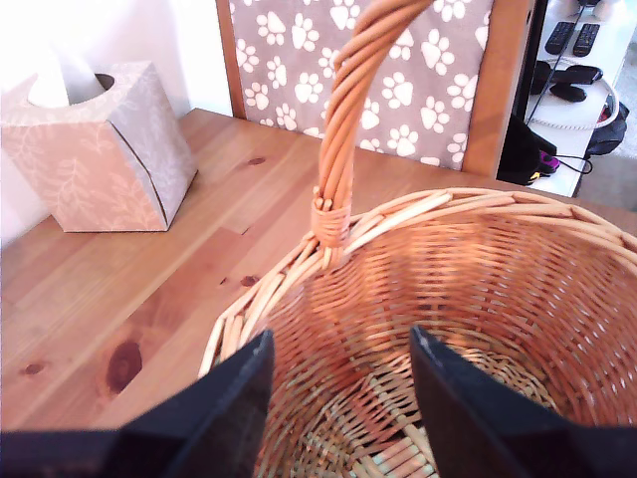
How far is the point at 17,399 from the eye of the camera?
349 millimetres

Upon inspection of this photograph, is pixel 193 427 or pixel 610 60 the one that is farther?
pixel 610 60

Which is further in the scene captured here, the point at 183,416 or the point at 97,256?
the point at 97,256

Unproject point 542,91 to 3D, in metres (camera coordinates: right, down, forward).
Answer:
(0.478, -0.337, 0.996)

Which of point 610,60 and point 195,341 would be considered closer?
point 195,341

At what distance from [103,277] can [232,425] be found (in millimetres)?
397

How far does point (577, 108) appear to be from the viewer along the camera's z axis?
3.121ft

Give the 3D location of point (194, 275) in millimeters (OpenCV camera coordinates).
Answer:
(-123, 29, 424)

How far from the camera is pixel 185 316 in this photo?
38.8 cm

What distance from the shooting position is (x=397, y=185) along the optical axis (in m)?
0.477

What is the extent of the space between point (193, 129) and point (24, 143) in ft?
0.883

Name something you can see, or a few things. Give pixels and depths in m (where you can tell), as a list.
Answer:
- paw-print cushion (429, 69)
- tissue box (95, 150)
- wooden table (128, 308): 0.405 m
- wicker basket (556, 289)

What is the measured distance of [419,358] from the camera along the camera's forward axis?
117 millimetres

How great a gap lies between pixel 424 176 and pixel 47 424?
0.402m

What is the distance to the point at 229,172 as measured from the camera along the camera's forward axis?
551 millimetres

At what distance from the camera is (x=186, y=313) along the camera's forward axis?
389 millimetres

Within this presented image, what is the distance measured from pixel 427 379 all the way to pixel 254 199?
0.411 meters

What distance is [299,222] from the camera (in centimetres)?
45.9
